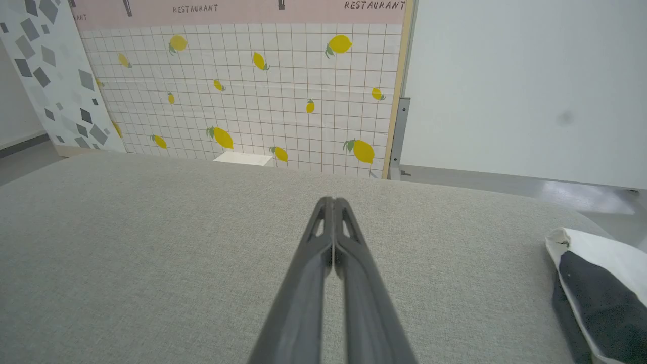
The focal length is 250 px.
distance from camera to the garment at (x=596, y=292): 7.9 inches
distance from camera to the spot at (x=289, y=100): 35.5 inches
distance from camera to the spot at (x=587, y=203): 39.1 inches
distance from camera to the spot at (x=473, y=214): 13.9 inches
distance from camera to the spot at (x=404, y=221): 13.0 inches
